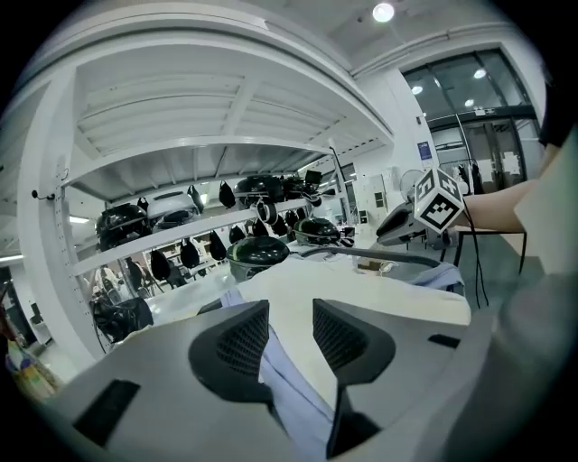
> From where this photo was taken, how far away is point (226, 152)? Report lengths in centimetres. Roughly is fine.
77 centimetres
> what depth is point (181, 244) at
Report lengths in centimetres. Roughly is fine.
98 centimetres
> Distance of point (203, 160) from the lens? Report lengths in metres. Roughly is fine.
0.77 metres
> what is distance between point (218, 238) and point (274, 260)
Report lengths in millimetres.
655 millimetres
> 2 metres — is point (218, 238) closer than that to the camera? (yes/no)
yes
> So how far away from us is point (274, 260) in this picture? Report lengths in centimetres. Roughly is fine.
81 centimetres
